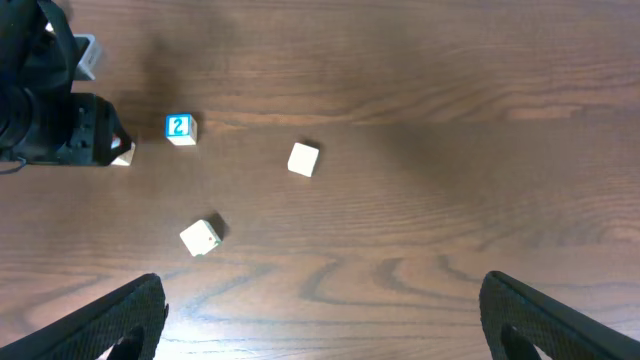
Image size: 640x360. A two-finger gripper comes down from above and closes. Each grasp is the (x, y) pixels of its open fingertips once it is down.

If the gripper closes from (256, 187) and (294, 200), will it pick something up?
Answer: No

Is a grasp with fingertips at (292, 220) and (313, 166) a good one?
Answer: No

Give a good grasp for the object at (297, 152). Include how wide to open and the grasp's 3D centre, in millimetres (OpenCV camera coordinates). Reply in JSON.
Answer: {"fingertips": [[284, 156], [321, 170]], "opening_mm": 52, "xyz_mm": [-18, -19, 421]}

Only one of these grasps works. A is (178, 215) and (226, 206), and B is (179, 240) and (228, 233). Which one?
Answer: B

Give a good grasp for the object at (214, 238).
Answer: [[185, 252], [222, 226]]

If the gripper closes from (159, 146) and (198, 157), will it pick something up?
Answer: No

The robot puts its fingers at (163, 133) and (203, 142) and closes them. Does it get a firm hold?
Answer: Yes

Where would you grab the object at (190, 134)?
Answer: [[164, 133], [205, 132]]

